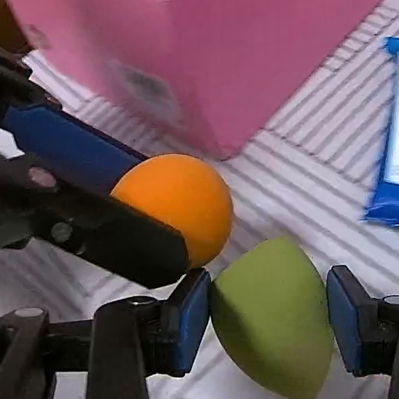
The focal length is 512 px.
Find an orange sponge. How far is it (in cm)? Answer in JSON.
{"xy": [176, 201], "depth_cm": 15.0}
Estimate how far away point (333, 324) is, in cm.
13.0
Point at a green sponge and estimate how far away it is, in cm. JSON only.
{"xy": [272, 324], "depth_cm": 13.6}
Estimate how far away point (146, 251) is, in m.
0.132
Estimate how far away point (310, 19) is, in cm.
28.6
